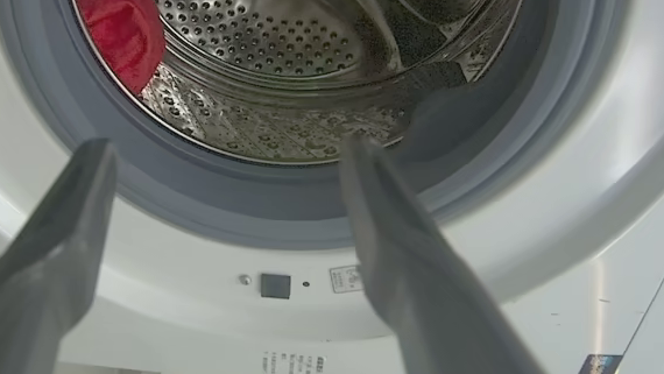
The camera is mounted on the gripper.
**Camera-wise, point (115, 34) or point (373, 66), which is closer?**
Point (115, 34)

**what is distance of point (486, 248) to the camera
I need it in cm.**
41.9 cm

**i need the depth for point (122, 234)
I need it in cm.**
41.6 cm

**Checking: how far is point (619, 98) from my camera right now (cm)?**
35.2 cm

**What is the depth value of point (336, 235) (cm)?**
41.2 cm

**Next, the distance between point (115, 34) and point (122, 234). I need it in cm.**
16.4 cm

